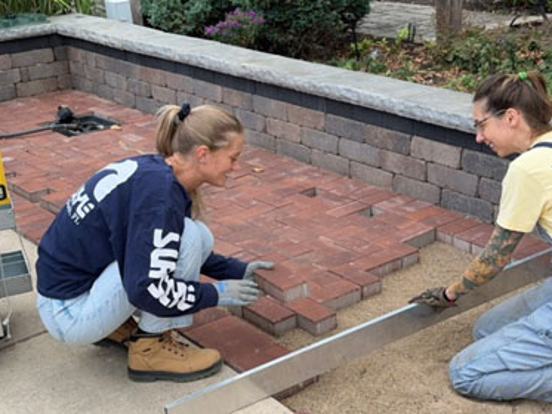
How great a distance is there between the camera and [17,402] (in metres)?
3.09

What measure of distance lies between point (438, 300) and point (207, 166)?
3.01 feet

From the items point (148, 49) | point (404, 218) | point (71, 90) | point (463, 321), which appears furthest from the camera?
point (71, 90)

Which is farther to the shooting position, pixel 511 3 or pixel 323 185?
pixel 511 3

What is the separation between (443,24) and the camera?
6498 mm

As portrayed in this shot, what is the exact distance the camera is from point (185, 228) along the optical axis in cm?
298

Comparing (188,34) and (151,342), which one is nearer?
(151,342)

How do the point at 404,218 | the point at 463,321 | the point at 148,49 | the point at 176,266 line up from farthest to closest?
1. the point at 148,49
2. the point at 404,218
3. the point at 463,321
4. the point at 176,266

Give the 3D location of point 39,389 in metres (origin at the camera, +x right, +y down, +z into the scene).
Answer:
(-0.81, 0.62, 3.17)

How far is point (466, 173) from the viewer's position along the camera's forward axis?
13.9ft

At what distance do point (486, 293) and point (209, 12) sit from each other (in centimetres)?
412

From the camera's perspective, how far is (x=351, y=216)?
4.38 m

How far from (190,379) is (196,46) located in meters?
3.20

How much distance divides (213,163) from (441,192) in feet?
5.91

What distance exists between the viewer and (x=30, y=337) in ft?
11.6

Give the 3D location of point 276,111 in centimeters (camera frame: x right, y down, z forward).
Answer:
(0, -55, 527)

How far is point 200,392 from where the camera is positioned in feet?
9.26

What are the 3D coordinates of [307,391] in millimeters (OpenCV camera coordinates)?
(106, 623, 3112)

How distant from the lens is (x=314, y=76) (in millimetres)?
4927

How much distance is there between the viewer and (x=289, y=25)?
650 cm

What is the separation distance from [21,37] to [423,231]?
13.1 ft

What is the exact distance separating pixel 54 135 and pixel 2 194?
267cm

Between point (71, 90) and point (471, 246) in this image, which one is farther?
point (71, 90)
